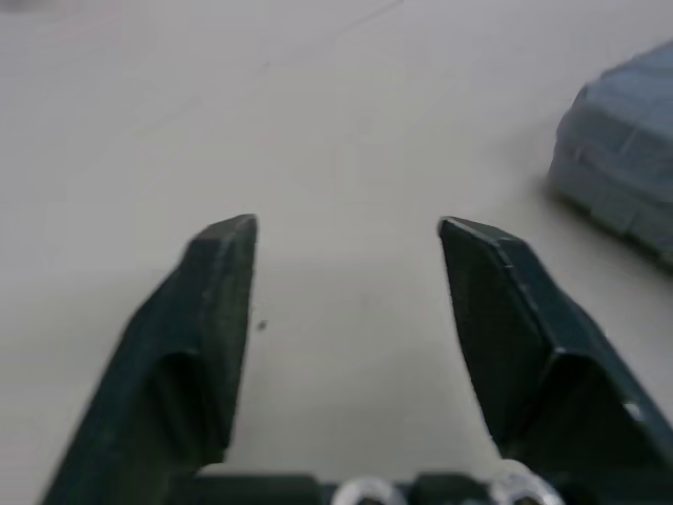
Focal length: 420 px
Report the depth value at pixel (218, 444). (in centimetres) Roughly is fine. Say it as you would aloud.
Seven centimetres
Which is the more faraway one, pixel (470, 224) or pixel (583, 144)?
Pixel (583, 144)
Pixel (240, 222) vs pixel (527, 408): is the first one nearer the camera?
No
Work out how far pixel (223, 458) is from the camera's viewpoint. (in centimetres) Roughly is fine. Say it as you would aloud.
Seven centimetres
